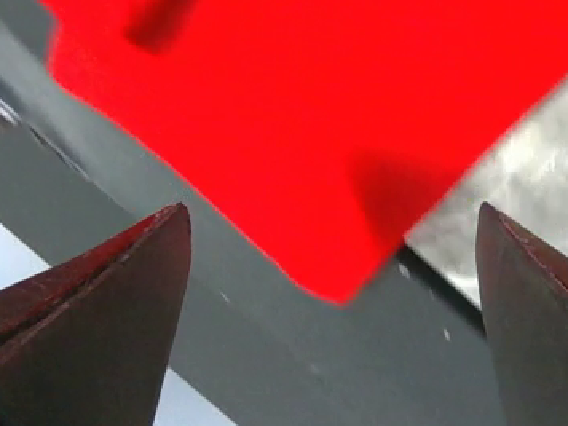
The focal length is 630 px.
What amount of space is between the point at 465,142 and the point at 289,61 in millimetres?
57

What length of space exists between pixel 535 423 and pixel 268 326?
0.150m

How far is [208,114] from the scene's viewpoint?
203 mm

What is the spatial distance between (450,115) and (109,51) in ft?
0.369

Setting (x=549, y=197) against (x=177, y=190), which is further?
(x=177, y=190)

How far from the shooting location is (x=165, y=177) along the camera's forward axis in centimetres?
22.8

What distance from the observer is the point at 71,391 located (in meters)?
0.094

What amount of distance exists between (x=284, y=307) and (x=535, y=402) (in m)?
0.142

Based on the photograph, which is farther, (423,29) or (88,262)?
(423,29)

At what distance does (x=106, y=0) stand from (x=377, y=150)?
0.097 m

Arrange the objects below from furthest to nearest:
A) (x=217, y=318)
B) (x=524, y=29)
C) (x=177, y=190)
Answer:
(x=217, y=318) → (x=177, y=190) → (x=524, y=29)

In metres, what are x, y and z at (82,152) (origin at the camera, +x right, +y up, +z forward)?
(-0.074, 0.023, 0.238)

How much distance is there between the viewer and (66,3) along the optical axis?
0.205 meters

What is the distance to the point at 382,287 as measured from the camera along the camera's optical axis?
0.701 ft

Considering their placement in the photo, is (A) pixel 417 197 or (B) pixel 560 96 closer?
(B) pixel 560 96

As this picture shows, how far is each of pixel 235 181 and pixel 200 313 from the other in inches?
2.67

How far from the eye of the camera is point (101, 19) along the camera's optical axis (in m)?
0.201

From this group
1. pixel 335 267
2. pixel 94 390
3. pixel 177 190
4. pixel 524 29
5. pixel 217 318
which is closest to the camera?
pixel 94 390

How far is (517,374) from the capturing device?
0.357 ft

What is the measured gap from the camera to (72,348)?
0.306ft

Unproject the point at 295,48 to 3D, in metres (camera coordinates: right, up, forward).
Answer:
(0.004, 0.048, 0.182)

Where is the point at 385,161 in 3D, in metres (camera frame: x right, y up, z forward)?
(0.030, 0.015, 0.186)

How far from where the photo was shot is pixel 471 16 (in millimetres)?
157
